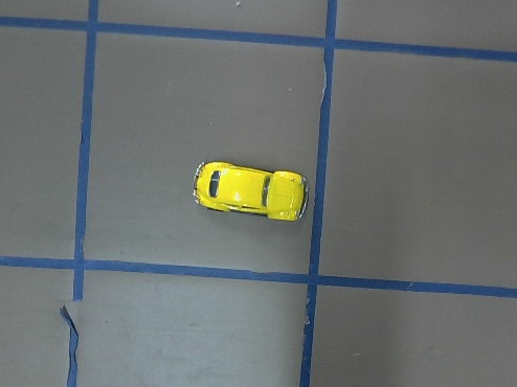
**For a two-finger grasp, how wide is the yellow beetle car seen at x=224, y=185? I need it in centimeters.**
4 cm wide.

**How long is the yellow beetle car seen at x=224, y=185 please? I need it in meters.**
Estimated 0.12 m.

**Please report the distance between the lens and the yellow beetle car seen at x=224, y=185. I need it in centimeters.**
Maybe 47 cm.

